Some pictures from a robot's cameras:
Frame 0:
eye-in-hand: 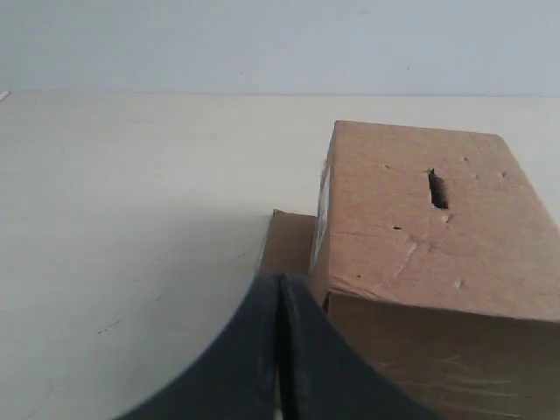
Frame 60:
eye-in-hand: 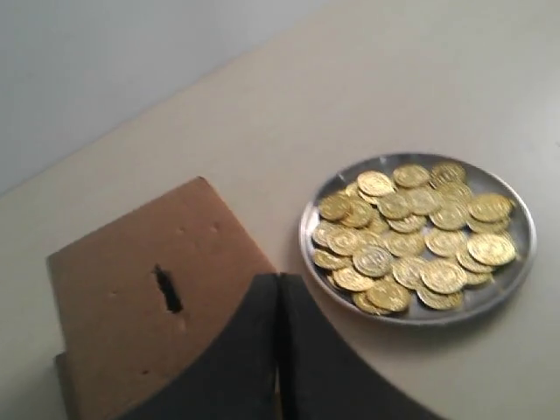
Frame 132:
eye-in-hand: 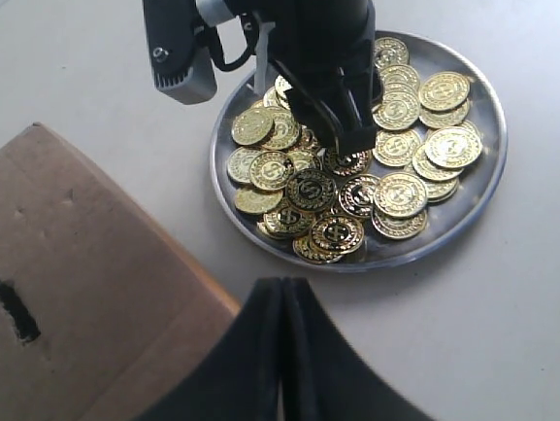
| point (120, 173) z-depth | 38cm |
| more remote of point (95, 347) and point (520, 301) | Point (520, 301) |
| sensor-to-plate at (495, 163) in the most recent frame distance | 30cm |
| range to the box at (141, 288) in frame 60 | 29cm |
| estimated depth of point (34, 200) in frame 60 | 56cm |
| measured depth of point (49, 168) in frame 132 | 25cm |
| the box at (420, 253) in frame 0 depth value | 23cm |
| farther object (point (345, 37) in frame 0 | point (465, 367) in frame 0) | Point (345, 37) in frame 0 |
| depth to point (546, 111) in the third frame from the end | 64cm |
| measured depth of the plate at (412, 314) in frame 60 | 34cm |
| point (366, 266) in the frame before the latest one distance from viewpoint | 38cm |
